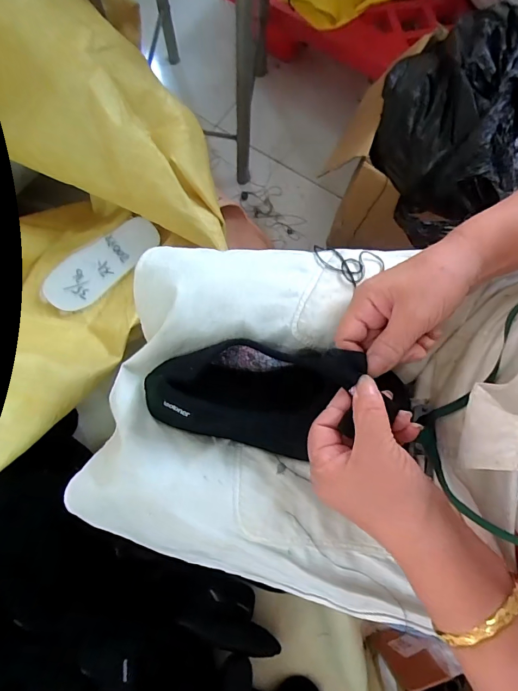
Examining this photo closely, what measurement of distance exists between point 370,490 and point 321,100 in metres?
1.047

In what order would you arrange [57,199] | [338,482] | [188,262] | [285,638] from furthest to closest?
[57,199], [285,638], [188,262], [338,482]

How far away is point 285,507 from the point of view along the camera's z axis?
324mm

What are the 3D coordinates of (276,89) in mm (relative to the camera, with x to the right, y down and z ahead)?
(45, -649, 1010)

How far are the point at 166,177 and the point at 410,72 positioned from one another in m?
0.400

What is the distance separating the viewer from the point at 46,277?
61.6 centimetres

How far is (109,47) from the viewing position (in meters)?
0.513

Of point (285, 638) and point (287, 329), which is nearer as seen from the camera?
point (287, 329)

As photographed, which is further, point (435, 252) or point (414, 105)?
point (414, 105)

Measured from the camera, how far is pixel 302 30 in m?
0.914

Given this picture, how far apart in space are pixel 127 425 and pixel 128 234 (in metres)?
0.381

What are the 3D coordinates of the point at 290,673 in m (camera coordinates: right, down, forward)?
(0.052, 0.542, 0.659)

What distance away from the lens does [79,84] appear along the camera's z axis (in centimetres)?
49.4

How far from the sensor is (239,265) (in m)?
0.372

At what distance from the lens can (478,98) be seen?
0.522 meters

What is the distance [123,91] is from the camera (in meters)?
0.535

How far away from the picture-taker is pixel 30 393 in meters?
0.509

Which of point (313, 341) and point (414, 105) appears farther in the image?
point (414, 105)

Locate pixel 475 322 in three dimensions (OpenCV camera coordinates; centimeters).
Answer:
(19.2, -2.1, 35.4)

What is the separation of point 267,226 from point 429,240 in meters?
0.419

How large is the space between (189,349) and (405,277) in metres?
0.196

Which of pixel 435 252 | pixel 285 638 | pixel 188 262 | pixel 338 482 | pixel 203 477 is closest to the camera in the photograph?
pixel 338 482

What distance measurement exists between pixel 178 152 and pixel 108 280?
0.730 feet
